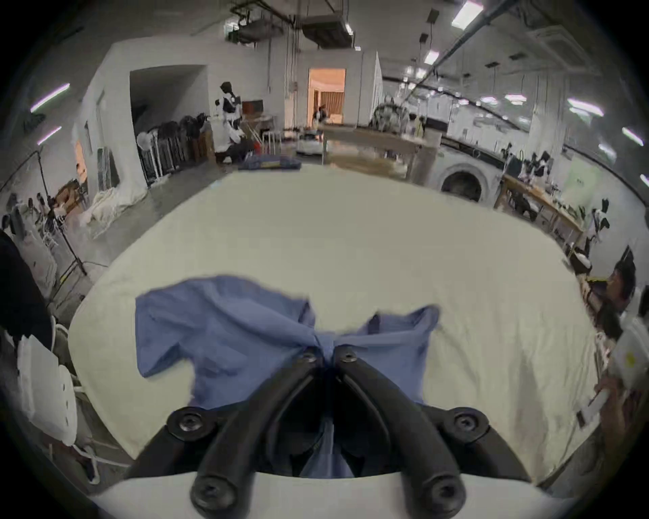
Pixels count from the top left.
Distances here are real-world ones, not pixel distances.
The estimated distance from point (381, 277) to point (197, 235) is 45.0 cm.
The estimated distance from point (371, 267) to point (350, 127) is 134.5 cm.
The estimated distance from point (242, 118) to point (398, 242) is 530.8 cm.
From the lens, point (398, 242) is about 46.2 cm away.
Point (381, 277) appears at a camera distance of 37.1 cm.
